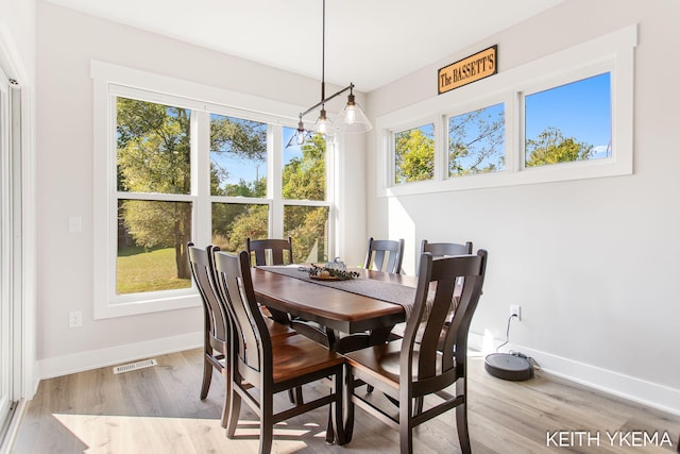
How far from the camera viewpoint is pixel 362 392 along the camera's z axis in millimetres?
2424

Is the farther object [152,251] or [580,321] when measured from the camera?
[152,251]

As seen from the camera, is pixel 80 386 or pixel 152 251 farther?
pixel 152 251

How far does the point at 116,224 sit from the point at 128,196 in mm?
250

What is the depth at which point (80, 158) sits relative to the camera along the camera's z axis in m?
2.73

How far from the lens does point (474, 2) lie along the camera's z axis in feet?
8.54

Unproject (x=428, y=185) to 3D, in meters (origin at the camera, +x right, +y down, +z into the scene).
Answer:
(0.88, -0.41, 3.62)

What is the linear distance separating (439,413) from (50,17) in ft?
11.7

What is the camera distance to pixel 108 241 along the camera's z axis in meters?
2.87

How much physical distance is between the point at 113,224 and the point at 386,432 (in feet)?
8.25

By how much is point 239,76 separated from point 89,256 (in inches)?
80.2

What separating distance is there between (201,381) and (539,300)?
8.38ft

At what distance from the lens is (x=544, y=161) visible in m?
2.83

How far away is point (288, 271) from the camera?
2.59 m

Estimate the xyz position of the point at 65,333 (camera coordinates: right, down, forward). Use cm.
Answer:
(-202, 78, 269)

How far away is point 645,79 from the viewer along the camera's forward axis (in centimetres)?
225

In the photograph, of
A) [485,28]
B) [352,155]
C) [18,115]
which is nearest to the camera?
[18,115]

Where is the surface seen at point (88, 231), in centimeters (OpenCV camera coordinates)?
(-191, 3, 277)

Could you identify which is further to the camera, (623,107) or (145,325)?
(145,325)

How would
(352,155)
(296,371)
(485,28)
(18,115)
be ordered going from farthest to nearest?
1. (352,155)
2. (485,28)
3. (18,115)
4. (296,371)

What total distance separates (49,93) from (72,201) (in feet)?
2.56

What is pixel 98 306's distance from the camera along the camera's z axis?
2.79 meters

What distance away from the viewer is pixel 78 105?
2.72m
